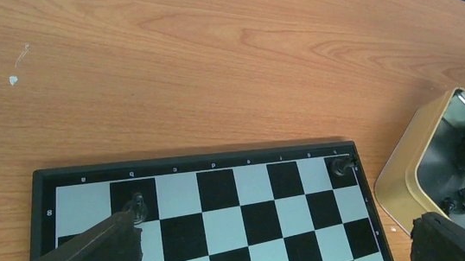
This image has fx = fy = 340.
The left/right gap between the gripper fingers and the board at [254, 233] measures 1.7 centimetres left.
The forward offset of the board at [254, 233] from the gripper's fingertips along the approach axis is 13.2 centimetres.
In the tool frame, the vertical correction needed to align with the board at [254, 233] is 12.9 centimetres down.
